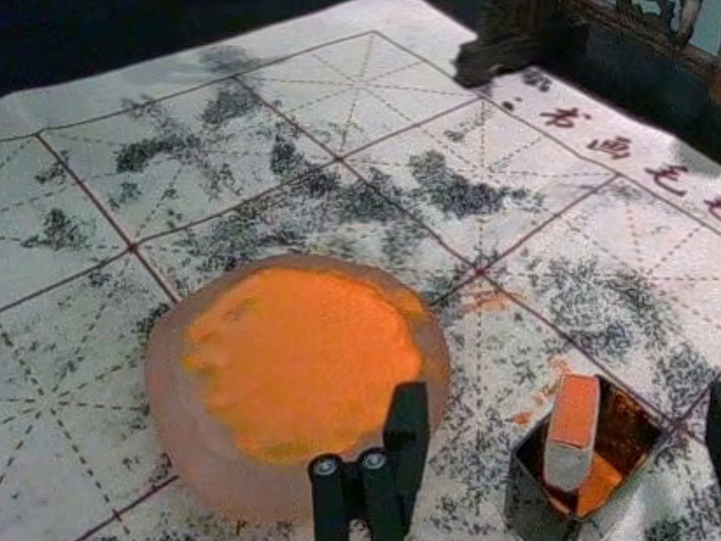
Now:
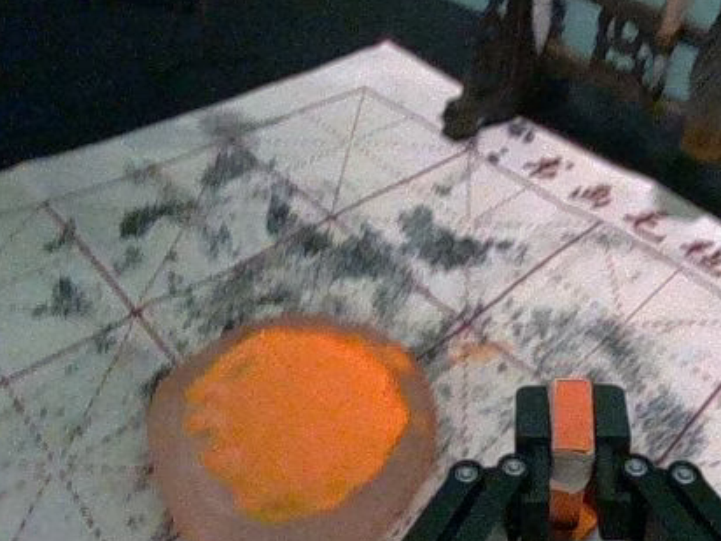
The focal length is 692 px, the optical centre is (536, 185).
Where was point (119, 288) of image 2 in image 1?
[115, 223]
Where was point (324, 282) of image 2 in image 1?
[331, 225]
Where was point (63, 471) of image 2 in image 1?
[54, 408]
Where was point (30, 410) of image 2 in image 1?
[20, 344]
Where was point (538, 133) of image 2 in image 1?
[554, 83]
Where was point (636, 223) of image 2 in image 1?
[656, 177]
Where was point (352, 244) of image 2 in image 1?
[360, 187]
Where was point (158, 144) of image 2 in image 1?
[157, 79]
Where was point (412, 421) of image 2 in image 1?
[424, 367]
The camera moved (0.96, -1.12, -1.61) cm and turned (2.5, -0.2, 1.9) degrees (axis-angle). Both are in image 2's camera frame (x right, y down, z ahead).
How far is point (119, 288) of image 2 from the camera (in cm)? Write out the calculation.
Match in image 1: (115, 223)
Lens distortion: small
With the camera's turn undone = (115, 223) rotated by (-2.5, 0.2, -1.9) degrees = (119, 267)
Parallax in y = 267 - 288 = -21 px
Pixels from centre = 267 - 185 = 82 px
Depth = (focal length * move down - pixels from centre * move ahead) / parallax = (692 * (-1.12) - 82 * (-1.61)) / (-21) = (-775.04 - (-132.02)) / (-21) = -643.02 / (-21) = 30.6 cm
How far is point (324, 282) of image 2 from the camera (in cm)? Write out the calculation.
Match in image 1: (331, 225)
Lens distortion: small
With the camera's turn undone = (331, 225) rotated by (-2.5, 0.2, -1.9) degrees = (335, 262)
Parallax in y = 262 - 282 = -20 px
Pixels from centre = 262 - 185 = 77 px
Depth = (focal length * move down - pixels from centre * move ahead) / parallax = (692 * (-1.12) - 77 * (-1.61)) / (-20) = (-775.04 - (-123.97)) / (-20) = -651.07 / (-20) = 32.6 cm
